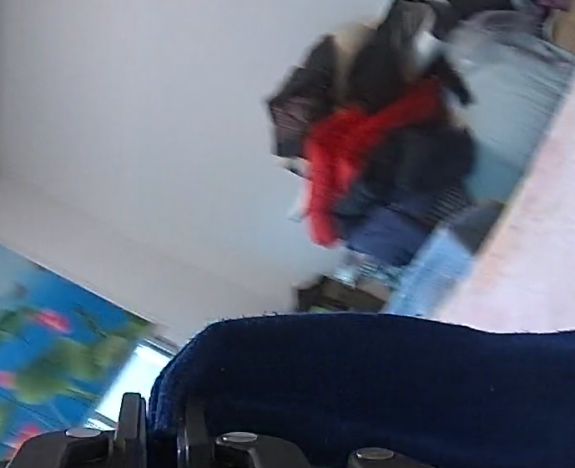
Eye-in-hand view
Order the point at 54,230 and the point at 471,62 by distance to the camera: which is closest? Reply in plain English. It looks like the point at 471,62 is nearer.
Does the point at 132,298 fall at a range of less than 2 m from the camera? no
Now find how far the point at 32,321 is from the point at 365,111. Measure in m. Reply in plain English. 2.00 m or so.
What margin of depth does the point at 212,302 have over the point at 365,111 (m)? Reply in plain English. I'd say 1.35 m.
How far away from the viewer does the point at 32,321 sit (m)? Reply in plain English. 2.97 m or so.
